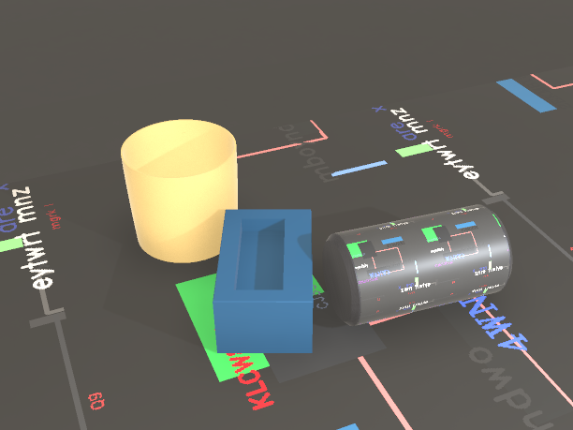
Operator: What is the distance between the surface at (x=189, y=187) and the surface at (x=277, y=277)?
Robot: About 9.5 centimeters
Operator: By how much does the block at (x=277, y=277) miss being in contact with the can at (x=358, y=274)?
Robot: About 0.8 centimeters
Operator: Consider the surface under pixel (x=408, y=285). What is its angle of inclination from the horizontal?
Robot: About 71°
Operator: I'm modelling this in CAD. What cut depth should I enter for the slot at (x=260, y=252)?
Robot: About 1.2 centimeters
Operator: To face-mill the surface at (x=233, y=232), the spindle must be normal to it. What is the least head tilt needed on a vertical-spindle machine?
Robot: About 0°
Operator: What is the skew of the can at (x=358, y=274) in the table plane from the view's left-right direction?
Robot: About 18°
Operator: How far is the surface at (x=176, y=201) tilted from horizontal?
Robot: About 89°
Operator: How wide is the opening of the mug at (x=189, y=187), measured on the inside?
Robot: About 8.6 centimeters
